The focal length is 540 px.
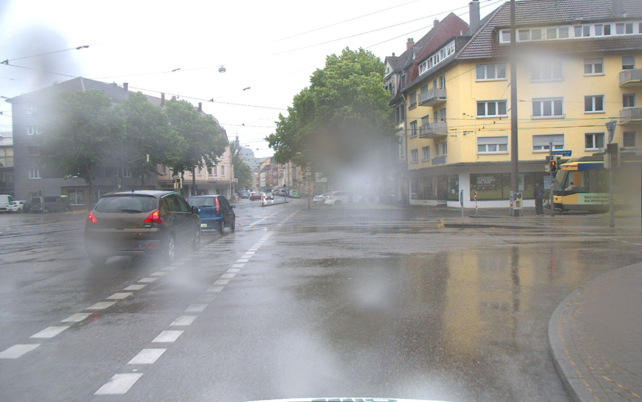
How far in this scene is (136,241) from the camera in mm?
10961

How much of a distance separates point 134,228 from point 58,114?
54.5 meters

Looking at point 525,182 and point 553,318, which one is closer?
point 553,318

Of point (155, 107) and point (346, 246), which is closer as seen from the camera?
point (346, 246)

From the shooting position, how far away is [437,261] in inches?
483

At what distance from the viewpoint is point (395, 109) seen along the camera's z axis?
61.5 m

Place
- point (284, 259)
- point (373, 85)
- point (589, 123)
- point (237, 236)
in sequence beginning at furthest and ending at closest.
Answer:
point (373, 85) → point (589, 123) → point (237, 236) → point (284, 259)

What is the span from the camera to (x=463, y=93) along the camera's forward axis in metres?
43.2

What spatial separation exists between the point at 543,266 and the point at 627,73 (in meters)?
36.0

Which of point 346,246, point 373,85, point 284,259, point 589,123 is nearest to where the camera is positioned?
point 284,259

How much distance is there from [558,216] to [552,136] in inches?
568

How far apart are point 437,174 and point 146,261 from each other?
4026 centimetres

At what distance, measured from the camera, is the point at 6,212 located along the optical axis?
69295 mm

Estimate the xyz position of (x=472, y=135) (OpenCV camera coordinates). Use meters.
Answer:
(11.70, -4.75, 43.09)

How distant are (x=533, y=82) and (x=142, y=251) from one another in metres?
38.6

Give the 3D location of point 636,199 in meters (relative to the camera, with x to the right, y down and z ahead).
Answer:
(18.14, 0.10, 31.52)

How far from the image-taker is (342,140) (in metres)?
51.0

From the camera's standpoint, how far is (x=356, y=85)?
48.4 meters

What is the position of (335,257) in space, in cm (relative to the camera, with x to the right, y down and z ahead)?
(23, 139, 1325)

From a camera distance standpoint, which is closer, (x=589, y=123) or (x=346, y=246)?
(x=346, y=246)

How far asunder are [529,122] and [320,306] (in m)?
39.1

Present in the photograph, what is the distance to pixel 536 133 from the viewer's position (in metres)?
42.5

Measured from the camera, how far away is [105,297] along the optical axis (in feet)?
35.0
